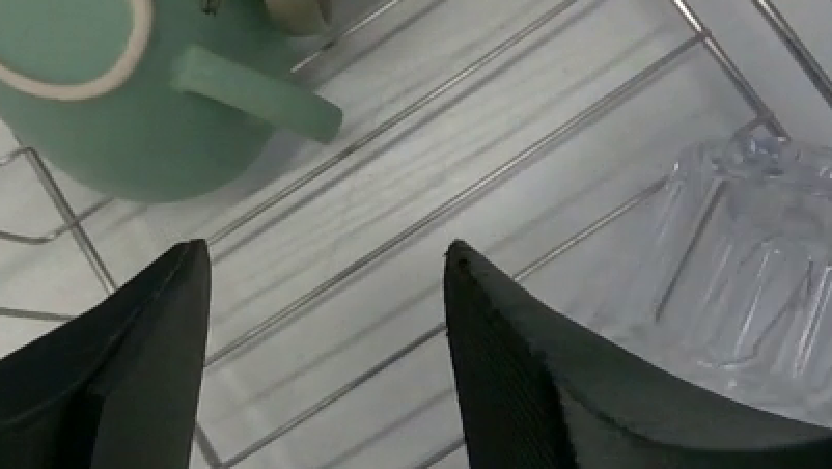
Prompt: 10 centimetres forward along the gripper axis — would that still leave it short of the mug at column 121, row 42? Yes or no?
Response: No

Prompt: Would lining up on the mug at column 121, row 42 mean heading right? Yes or no?
Response: No

